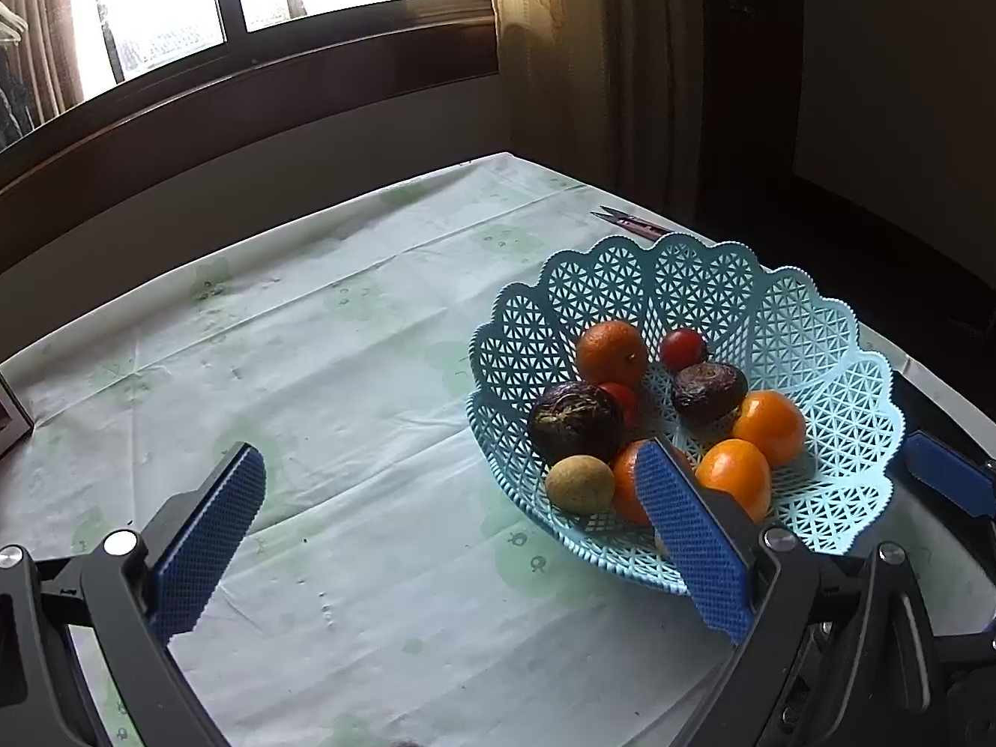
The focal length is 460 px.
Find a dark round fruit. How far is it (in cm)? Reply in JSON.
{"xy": [576, 418], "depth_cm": 18.0}
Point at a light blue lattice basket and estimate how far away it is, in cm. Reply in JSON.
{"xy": [793, 340], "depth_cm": 21.0}
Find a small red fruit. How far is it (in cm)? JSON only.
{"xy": [685, 347], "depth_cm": 22.9}
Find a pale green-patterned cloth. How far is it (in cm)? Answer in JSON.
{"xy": [389, 600], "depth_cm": 16.9}
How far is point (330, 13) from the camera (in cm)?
67.4
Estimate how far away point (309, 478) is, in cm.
22.6
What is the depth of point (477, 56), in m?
0.758
